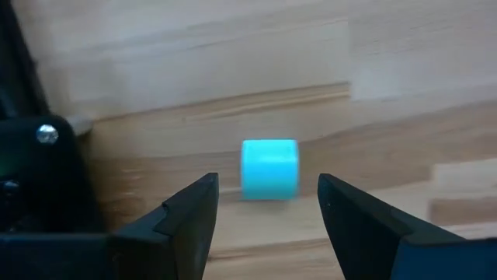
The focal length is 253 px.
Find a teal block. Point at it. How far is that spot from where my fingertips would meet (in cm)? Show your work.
Where the fingertips would meet: at (273, 185), depth ≈ 11.0 cm
Teal block: at (270, 168), depth ≈ 13.0 cm
Ahead = object depth - fingertip depth = 13.0 - 11.0 = 2.0 cm
Right of the fingertips ≈ 0.0 cm
Down from the fingertips ≈ -0.6 cm
Distance = √(ahead² + right² + down²) = √(2.0² + 0.0² + (-0.6)²) = 2.1 cm
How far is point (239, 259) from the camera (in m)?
0.169
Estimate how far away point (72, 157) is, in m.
0.128
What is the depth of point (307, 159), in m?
0.147
